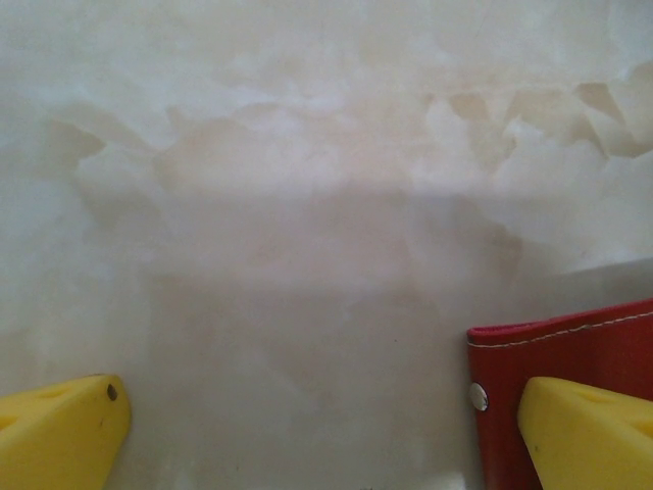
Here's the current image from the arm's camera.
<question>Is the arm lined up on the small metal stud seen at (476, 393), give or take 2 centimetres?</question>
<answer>no</answer>
